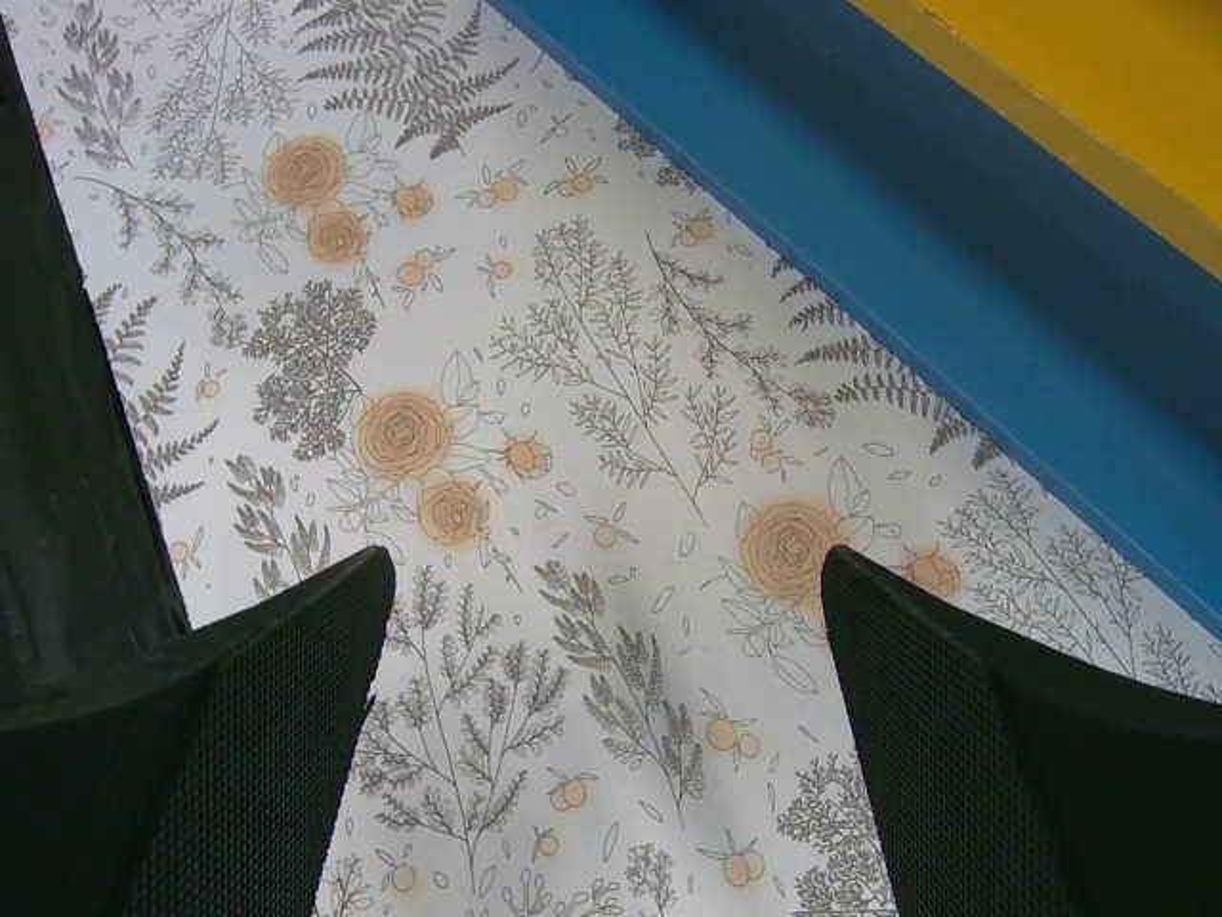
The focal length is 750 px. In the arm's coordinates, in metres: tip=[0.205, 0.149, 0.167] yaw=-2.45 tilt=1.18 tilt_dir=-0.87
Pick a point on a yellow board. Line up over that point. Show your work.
Yellow board: at (1114, 81)
Spot straight below the gripper: (615, 635)
Gap right in the picture ≈ 0.131 m
Gap up in the picture ≈ 0.127 m
Picture right, in the arm's axes = (cos(yaw), sin(yaw)) = (cos(-2.45), sin(-2.45)) = (-0.770, -0.638)
Picture up, in the arm's axes = (-sin(yaw), cos(yaw)) = (0.638, -0.770)
Move = gap right × picture right + gap up × picture up = 0.131 × (-0.770, -0.638) + 0.127 × (0.638, -0.770) = (-0.020, -0.181) m
Target = tip + move = (0.205, 0.149) + (-0.020, -0.181) = (0.185, -0.032) m
Distance to move = √((-0.020)² + (-0.181)²) = 0.182 m
Lined up before moving (within 0.02 m)? 0.182 ≥ 0.02, so no
